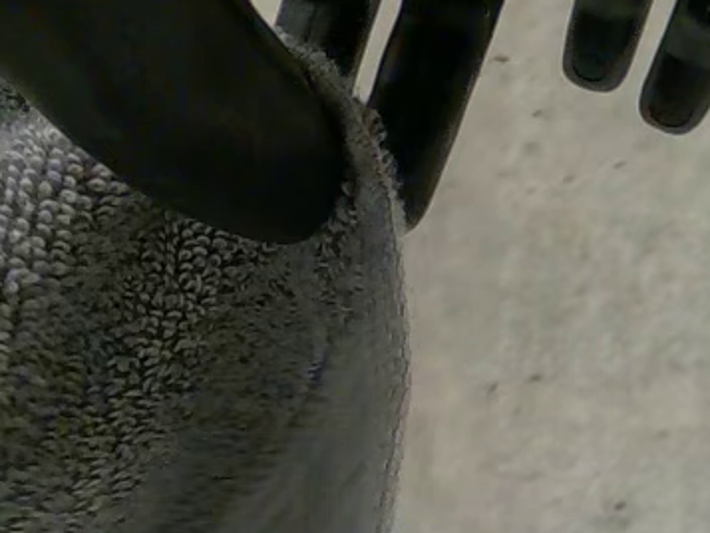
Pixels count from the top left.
sensor-to-surface at [476, 428] distance (centimeters) ... 65.7
depth at the surface at [567, 221] (centimeters) ... 62.5
depth to the surface at [615, 434] (centimeters) ... 60.7
